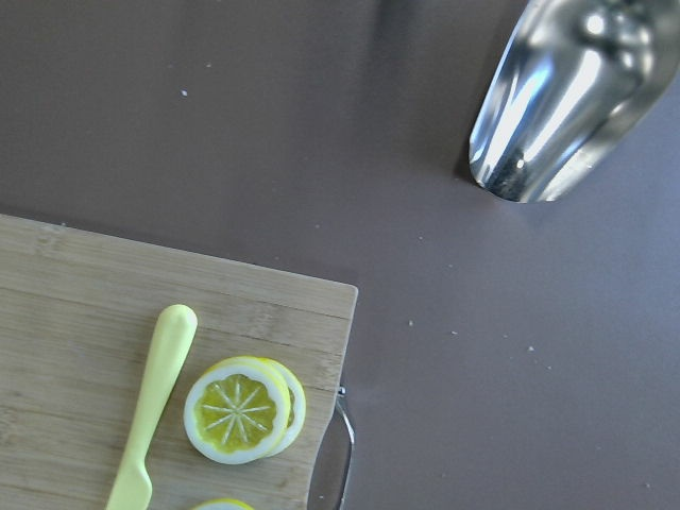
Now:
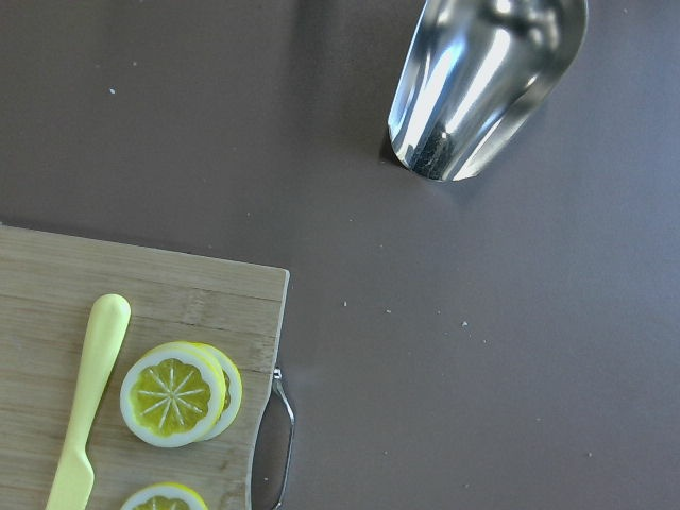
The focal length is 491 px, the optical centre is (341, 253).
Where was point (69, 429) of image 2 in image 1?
[130, 441]
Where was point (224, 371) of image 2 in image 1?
[290, 388]
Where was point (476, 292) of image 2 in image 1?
[544, 319]
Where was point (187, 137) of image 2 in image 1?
[258, 144]
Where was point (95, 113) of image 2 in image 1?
[163, 113]
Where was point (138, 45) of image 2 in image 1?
[211, 44]
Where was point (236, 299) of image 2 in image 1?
[304, 315]
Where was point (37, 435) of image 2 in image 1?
[95, 444]
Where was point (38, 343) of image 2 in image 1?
[100, 351]
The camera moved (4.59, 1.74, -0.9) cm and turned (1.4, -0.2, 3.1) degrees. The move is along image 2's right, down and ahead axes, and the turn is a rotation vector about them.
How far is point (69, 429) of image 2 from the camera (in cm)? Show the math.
Match in image 1: (130, 441)
Lens distortion: small
Corrected for the turn = (130, 441) rotated by (-1.4, 0.2, -3.1) degrees = (141, 466)
Parallax in x = 141 - 69 = 72 px
Pixels from centre = 141 - 341 = -200 px
Depth = (focal length * move right - pixels from centre * move ahead) / parallax = (491 * 4.59 - (-200) * (-0.9)) / 72 = (2253.69 - 180) / 72 = 2073.69 / 72 = 28.8 cm
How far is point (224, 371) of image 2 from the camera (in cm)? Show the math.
Match in image 1: (290, 388)
Lens distortion: small
Corrected for the turn = (290, 388) rotated by (-1.4, 0.2, -3.1) degrees = (299, 403)
Parallax in x = 299 - 224 = 75 px
Pixels from centre = 299 - 341 = -42 px
Depth = (focal length * move right - pixels from centre * move ahead) / parallax = (491 * 4.59 - (-42) * (-0.9)) / 75 = (2253.69 - 37.8) / 75 = 2215.89 / 75 = 29.5 cm
